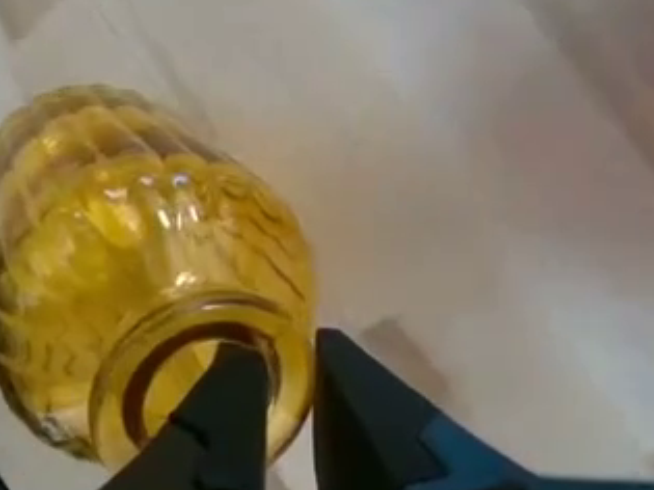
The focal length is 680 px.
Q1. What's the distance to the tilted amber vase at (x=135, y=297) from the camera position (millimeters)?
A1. About 97 millimeters

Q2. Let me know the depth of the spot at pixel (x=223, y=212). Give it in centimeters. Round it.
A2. About 11 centimeters

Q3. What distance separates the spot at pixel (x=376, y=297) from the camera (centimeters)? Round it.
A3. About 19 centimeters

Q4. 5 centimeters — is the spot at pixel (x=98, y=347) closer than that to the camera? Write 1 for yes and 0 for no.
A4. 0

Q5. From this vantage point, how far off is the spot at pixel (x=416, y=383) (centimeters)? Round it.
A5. About 19 centimeters

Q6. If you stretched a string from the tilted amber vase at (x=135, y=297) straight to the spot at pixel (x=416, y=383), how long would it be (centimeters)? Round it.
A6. About 11 centimeters

